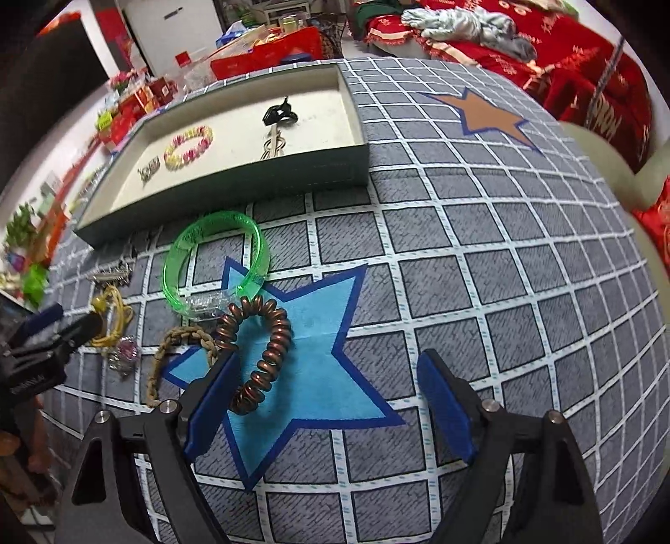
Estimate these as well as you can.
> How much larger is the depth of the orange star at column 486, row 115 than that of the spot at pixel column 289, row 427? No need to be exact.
About 0.10 m further away.
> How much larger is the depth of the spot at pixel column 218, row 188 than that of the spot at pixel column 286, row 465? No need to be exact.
About 0.06 m further away.
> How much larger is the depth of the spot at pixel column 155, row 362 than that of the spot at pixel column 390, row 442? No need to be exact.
About 0.02 m further away.
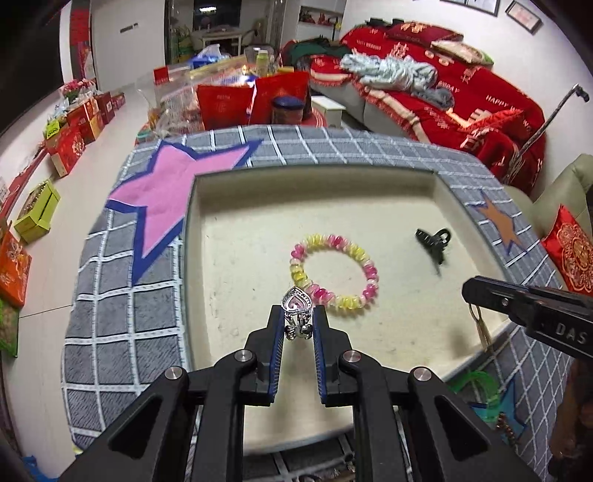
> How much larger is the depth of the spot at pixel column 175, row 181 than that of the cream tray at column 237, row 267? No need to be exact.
About 0.05 m further away.
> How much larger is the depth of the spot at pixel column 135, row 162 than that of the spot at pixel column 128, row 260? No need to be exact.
About 0.07 m further away.
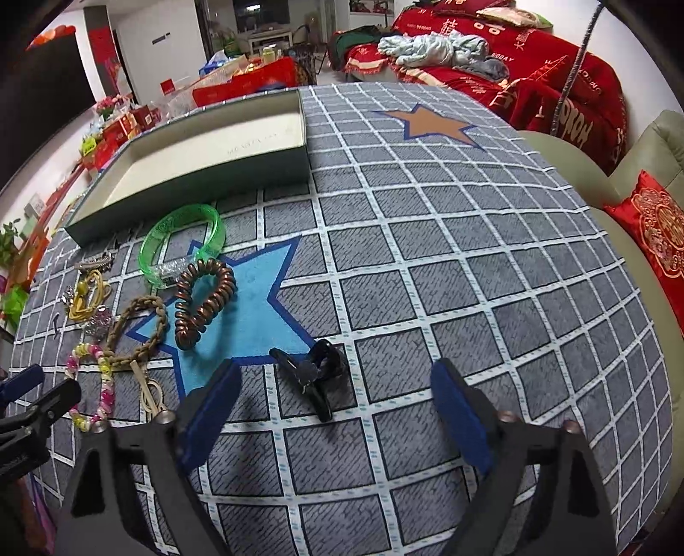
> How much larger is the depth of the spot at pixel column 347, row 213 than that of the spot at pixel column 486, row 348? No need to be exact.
About 0.06 m further away.
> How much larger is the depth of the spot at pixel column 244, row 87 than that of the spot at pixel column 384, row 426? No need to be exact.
About 0.48 m further away.
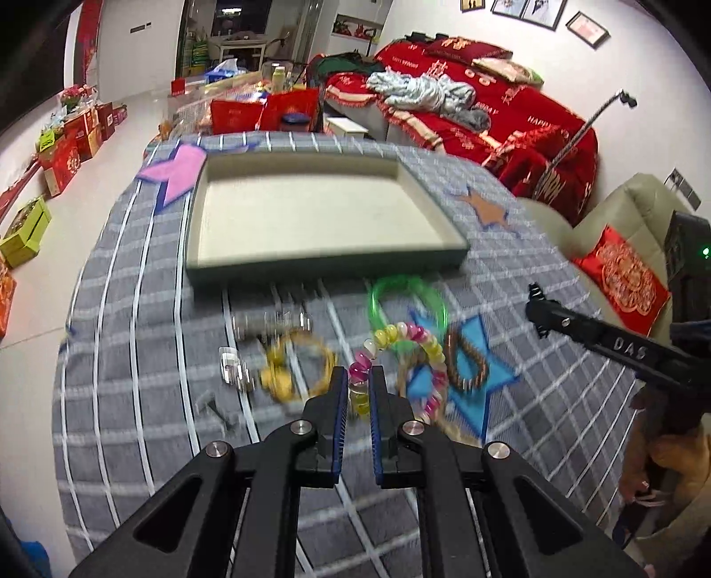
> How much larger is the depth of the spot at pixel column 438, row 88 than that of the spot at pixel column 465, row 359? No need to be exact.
About 1.00 m further away.
